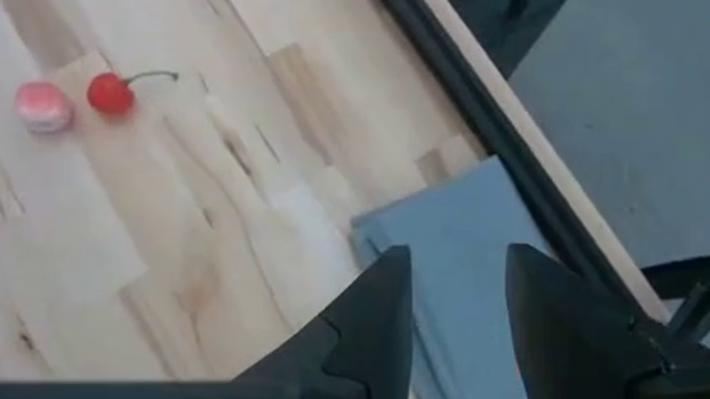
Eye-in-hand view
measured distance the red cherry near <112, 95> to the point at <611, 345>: 35.9 cm
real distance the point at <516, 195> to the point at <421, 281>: 8.8 cm
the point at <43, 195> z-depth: 35.4 cm
